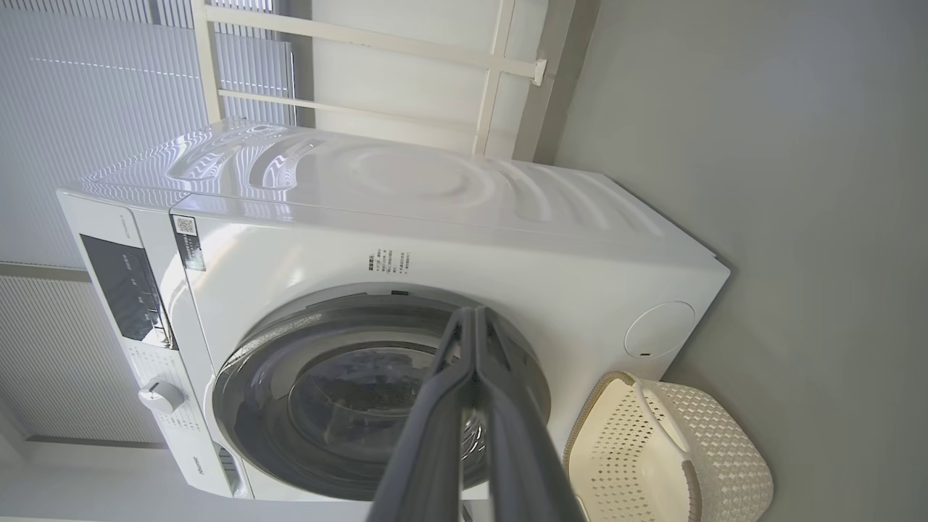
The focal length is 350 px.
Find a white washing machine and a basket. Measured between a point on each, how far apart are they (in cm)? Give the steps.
White washing machine: at (291, 247), depth ≈ 36.7 cm
Basket: at (665, 465), depth ≈ 57.6 cm
Gap in the image plane ≈ 61.6 cm
Depth gap = 57.6 - 36.7 = 20.9 cm
Total distance = sqrt(gap in the image plane^2 + depth gap^2) = sqrt(61.6^2 + 20.9^2) = 65.0 cm
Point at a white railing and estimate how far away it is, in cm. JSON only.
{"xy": [488, 59], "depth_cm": 99.7}
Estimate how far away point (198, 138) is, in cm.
50.6
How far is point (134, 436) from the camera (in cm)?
160.6
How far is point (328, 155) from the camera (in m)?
0.538
